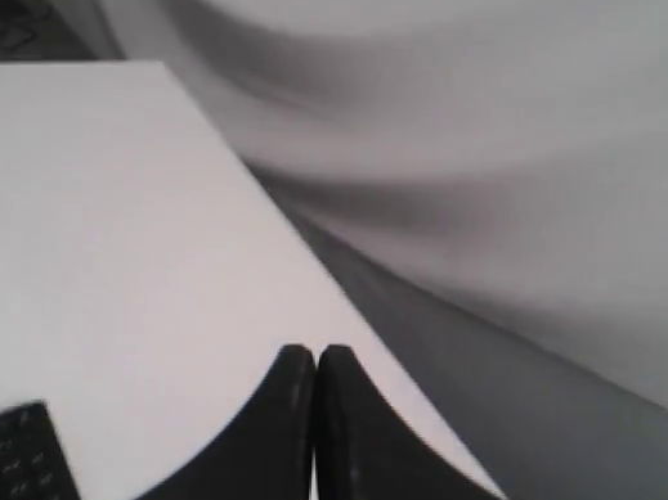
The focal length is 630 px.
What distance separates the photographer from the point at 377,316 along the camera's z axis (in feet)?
3.463

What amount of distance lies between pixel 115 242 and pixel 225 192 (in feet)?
0.606

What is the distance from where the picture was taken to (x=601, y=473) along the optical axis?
849 millimetres

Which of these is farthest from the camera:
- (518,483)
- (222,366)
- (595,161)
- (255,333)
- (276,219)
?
(518,483)

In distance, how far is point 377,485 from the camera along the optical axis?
0.227 ft

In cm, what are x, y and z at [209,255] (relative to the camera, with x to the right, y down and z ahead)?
(-14.9, 0.6, 75.0)

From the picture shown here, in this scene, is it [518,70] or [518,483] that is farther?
[518,483]

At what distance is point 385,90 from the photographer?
890 millimetres

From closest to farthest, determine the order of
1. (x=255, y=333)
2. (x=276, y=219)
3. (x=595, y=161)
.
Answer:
(x=255, y=333) < (x=595, y=161) < (x=276, y=219)

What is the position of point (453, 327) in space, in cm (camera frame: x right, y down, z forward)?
(18.3, 11.8, 98.2)

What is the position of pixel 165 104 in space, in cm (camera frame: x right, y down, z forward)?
(-25.8, -22.2, 96.2)

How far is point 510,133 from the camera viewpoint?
0.802 meters

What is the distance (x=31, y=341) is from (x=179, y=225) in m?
0.238

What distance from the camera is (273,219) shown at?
843 millimetres

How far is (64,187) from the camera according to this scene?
2.475 feet

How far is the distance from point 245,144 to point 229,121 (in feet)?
0.184

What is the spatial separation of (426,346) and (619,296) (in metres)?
0.331

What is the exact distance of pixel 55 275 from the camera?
65.0 centimetres

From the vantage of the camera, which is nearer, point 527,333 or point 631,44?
point 631,44

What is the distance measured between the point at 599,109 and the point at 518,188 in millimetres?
140

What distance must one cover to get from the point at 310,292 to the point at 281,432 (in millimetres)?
682

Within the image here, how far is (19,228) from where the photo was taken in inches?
26.89

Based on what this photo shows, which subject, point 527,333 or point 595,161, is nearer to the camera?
point 595,161
